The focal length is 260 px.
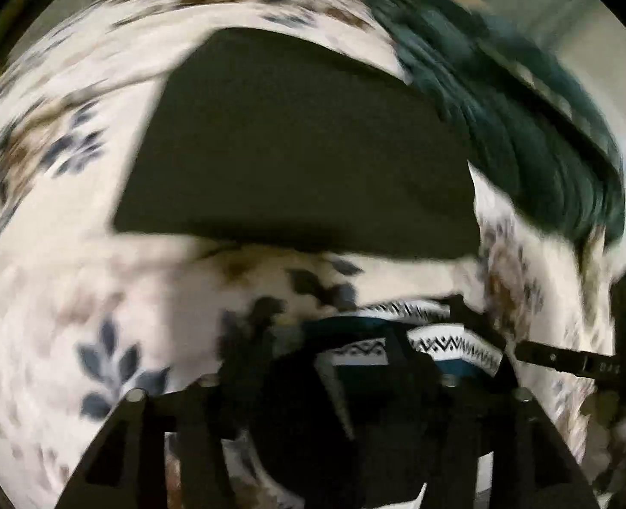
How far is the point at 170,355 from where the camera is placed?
0.122 m

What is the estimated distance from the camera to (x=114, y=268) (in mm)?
126

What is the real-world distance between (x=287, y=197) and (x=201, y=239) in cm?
6.1

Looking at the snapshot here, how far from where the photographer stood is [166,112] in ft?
0.520

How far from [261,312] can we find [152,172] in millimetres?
119

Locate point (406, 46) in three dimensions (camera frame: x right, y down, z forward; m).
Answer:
(0.159, -0.373, 0.334)

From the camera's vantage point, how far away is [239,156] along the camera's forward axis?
160 millimetres

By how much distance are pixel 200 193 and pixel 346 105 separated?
5.44 inches

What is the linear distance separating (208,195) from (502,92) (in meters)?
0.410

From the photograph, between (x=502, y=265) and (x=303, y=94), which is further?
(x=502, y=265)

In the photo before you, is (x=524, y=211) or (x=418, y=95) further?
(x=524, y=211)

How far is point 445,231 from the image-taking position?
0.667 ft

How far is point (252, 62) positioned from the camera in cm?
18.9

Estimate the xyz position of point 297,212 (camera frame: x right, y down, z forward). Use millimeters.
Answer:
(-10, -27, 164)

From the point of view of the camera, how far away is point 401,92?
0.734ft

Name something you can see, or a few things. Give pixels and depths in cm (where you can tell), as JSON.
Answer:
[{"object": "folded dark olive cloth", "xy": [299, 149], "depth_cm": 17.2}, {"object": "white floral-printed bed sheet", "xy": [68, 269]}, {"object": "rumpled dark teal fabric", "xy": [518, 114], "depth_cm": 24.6}]

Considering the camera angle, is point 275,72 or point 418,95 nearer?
point 275,72

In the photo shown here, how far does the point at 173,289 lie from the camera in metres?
0.136
